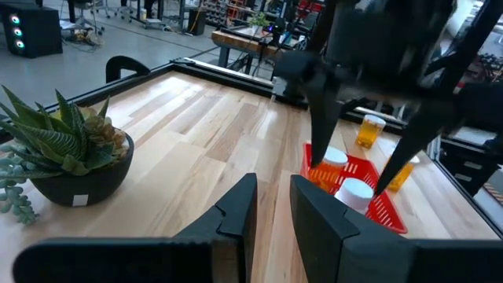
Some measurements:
### Suppose a robot must pull the white cap @ (355, 193), not push it, so it lines up with the image centre. Which side of the white cap @ (355, 193) should the gripper hold, left or right?
left

### If the two vertical halves of the frame changed places, would the white cap @ (355, 193) be found to the left of the centre line?
yes

